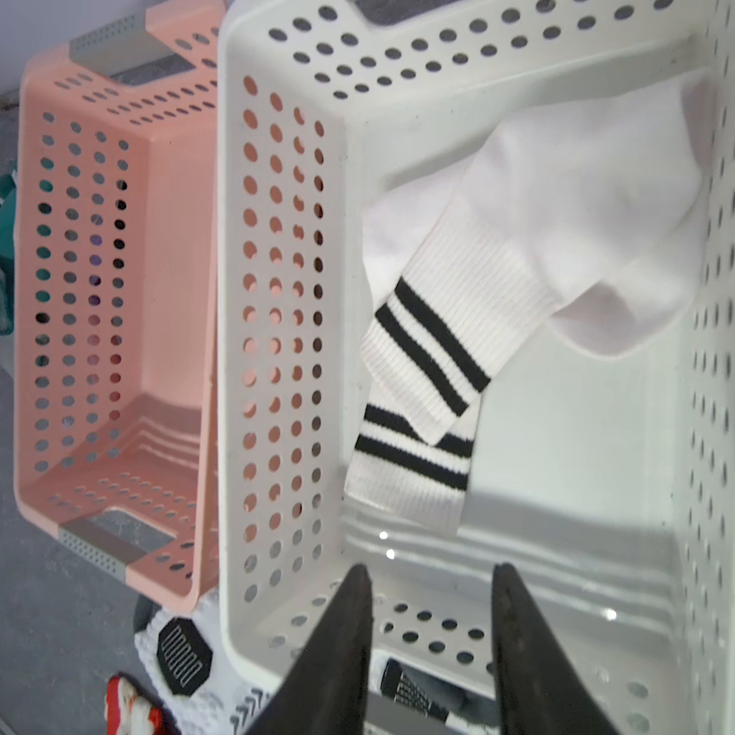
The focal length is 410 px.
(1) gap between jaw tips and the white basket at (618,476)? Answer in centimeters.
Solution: 13.4cm
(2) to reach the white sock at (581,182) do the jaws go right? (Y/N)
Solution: Y
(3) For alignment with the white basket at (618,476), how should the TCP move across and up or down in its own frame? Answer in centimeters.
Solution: 8.9cm to the right, 4.6cm down
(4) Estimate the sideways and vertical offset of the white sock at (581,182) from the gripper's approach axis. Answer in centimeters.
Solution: 6.1cm to the right, 7.2cm up
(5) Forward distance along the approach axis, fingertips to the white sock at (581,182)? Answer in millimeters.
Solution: 117mm
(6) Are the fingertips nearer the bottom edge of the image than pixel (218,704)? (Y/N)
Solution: N
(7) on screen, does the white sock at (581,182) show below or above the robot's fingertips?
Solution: above
